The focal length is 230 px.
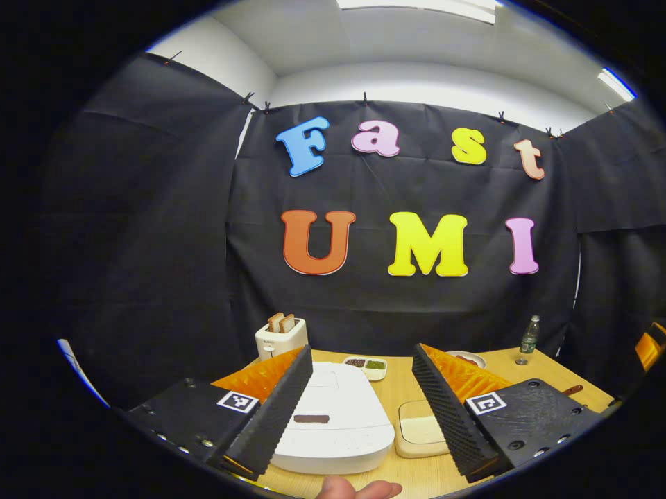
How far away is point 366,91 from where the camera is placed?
0.948 metres

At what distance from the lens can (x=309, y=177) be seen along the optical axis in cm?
91.0

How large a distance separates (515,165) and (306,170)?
989 mm

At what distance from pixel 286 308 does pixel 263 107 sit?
3.935ft

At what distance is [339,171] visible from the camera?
2.910 ft

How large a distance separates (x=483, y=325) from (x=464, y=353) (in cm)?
20.7

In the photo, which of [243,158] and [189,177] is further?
[243,158]

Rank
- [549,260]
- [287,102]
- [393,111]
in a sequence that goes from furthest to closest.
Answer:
1. [287,102]
2. [393,111]
3. [549,260]

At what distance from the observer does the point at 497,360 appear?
0.564 metres

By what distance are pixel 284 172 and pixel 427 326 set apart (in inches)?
38.57

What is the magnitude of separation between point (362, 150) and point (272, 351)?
0.918 meters

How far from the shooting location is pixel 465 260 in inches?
31.25

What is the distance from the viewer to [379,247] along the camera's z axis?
0.851 metres

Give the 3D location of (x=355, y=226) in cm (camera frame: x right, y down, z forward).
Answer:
(8.8, -10.1, 86.7)

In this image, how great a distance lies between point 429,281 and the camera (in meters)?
0.816

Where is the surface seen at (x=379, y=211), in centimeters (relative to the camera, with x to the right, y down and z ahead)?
(18.3, -17.2, 85.4)

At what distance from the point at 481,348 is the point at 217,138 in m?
1.604

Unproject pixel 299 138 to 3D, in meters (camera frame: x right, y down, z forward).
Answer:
(-0.180, -0.590, 0.919)

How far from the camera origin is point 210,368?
2.458ft

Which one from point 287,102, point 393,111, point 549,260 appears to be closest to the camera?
point 549,260

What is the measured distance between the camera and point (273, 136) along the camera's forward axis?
3.091 feet

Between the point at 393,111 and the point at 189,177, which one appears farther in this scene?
the point at 393,111
